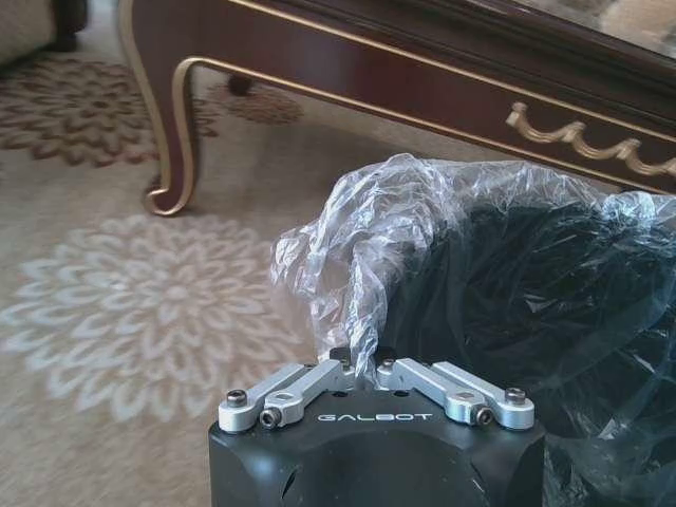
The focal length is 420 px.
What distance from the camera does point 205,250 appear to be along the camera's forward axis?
0.768 m

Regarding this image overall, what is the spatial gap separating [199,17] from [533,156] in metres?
0.577

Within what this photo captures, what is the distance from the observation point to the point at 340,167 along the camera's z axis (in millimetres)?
1151

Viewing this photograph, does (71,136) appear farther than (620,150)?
Yes

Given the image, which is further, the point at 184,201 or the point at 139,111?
the point at 139,111

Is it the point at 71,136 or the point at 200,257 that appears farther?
the point at 71,136

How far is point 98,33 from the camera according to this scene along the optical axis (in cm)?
137.5

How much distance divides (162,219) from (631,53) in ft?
2.678

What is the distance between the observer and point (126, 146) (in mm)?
943

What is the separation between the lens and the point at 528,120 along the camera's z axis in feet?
2.235

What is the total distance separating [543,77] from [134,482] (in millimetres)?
778

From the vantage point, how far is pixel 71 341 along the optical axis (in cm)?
56.6

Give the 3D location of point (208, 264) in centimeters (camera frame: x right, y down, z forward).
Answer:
(-23.5, 0.8, 74.5)

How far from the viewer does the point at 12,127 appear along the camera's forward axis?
0.879 metres

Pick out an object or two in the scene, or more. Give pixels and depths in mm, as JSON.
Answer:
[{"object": "curved table leg", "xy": [174, 138], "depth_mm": 710}]

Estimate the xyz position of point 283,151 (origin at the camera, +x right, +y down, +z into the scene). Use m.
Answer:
(-0.152, -0.294, 1.127)

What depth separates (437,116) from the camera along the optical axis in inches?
26.79

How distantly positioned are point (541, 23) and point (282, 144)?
0.736 metres
